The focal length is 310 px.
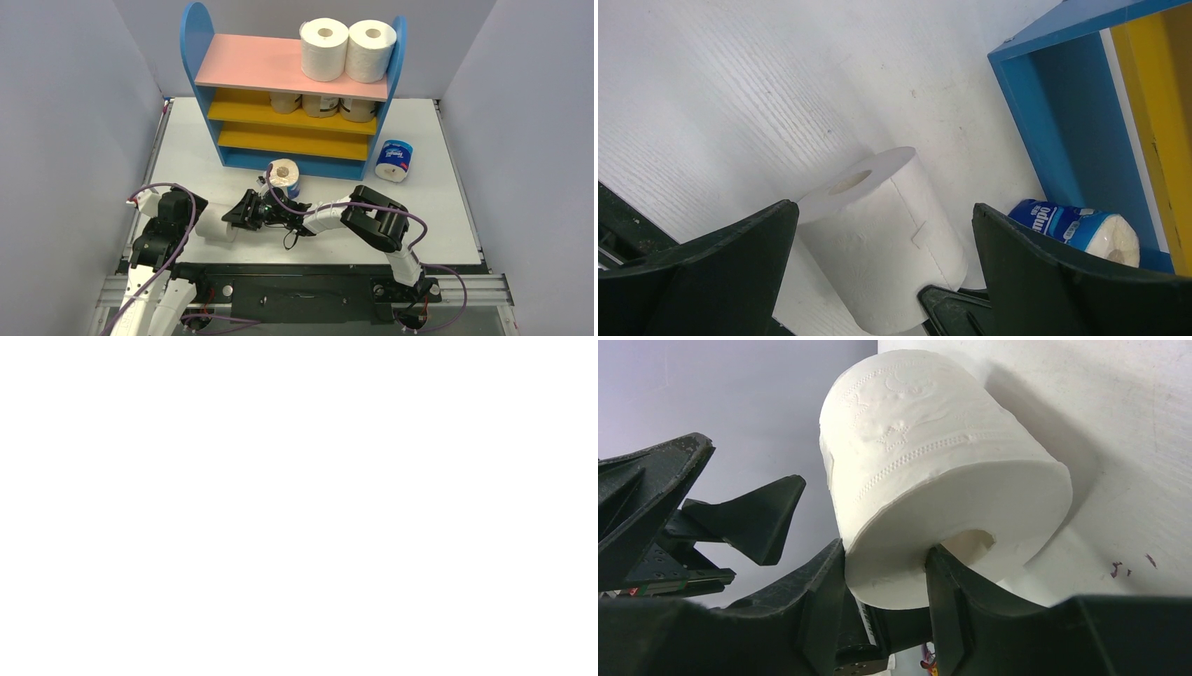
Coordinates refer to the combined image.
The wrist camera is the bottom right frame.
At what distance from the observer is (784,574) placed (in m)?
0.610

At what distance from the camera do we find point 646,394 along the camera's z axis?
0.372 m

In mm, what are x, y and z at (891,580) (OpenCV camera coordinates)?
(0, 35, 145)

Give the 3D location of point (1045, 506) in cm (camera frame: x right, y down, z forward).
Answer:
(6.6, -0.1, 13.1)

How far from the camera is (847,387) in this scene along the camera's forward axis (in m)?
0.150

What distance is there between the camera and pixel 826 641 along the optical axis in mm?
101

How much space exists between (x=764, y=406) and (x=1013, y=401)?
1.193ft

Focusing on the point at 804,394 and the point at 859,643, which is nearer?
the point at 859,643

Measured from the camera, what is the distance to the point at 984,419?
0.388ft

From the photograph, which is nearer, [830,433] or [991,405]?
[991,405]

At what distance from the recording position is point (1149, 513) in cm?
11.2

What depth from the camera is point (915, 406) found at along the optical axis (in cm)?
12.4

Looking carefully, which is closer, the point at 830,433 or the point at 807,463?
the point at 830,433

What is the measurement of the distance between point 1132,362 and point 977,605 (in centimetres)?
10.8

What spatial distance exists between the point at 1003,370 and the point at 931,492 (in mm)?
112

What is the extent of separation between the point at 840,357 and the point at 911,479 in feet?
1.248

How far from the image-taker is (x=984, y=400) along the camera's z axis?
13.2 centimetres

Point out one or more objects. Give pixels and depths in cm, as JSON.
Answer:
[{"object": "white roll", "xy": [934, 445], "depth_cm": 10.9}]
